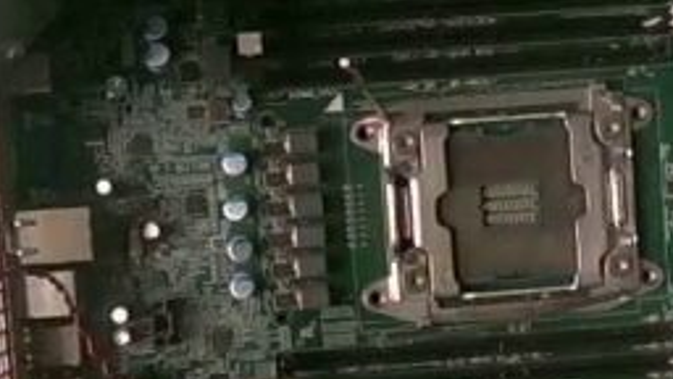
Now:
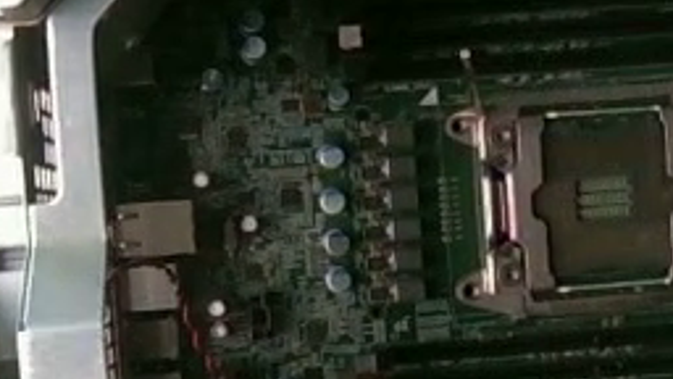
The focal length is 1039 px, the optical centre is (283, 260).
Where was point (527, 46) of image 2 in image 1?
[432, 52]
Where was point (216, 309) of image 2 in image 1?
[119, 315]
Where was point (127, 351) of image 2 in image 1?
[28, 358]
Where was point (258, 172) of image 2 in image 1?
[164, 179]
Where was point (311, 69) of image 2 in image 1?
[216, 76]
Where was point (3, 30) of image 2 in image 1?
out of view
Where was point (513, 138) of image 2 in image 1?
[418, 144]
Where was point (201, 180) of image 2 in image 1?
[103, 187]
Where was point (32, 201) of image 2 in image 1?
out of view
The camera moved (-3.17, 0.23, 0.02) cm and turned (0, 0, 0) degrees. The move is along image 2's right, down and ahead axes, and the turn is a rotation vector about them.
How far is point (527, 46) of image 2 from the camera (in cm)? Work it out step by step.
Same point in image 1: (432, 52)
Lens distortion: small
Corrected for the turn = (432, 52) rotated by (0, 0, 0) degrees = (432, 52)
Parallax in x = 432 - 527 = -95 px
Pixels from centre = 432 - 283 = 149 px
Depth = (focal length * move right - pixels from centre * move ahead) / parallax = (1039 * (-3.17) - 149 * 0.02) / (-95) = (-3293.63 - 2.98) / (-95) = -3296.61 / (-95) = 34.7 cm
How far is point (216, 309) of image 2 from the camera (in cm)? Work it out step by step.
Same point in image 1: (119, 315)
Lens distortion: small
Corrected for the turn = (119, 315) rotated by (0, 0, 0) degrees = (119, 315)
Parallax in x = 119 - 216 = -97 px
Pixels from centre = 119 - 283 = -164 px
Depth = (focal length * move right - pixels from centre * move ahead) / parallax = (1039 * (-3.17) - (-164) * 0.02) / (-97) = (-3293.63 - (-3.28)) / (-97) = -3290.35 / (-97) = 33.9 cm
